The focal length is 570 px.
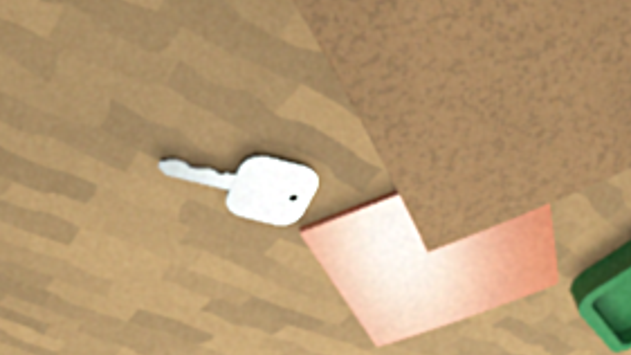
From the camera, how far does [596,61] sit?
0.422 ft

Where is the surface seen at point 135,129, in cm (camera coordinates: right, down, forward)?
(-5.5, -1.5, 16.7)

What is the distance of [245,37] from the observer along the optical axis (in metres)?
0.151

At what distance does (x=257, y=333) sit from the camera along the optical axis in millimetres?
246

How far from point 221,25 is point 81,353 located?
0.183 meters

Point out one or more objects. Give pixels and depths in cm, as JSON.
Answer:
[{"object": "key", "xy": [254, 185], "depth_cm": 18.3}, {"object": "tile", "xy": [421, 281], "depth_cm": 22.8}]

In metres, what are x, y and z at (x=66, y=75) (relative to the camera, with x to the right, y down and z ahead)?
(-0.071, -0.031, 0.151)

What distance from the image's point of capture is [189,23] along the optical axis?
146 millimetres

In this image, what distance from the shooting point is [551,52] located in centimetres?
12.6

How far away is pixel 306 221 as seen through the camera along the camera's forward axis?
201 mm

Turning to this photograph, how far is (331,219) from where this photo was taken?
7.84 inches

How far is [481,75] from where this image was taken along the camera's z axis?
129 millimetres
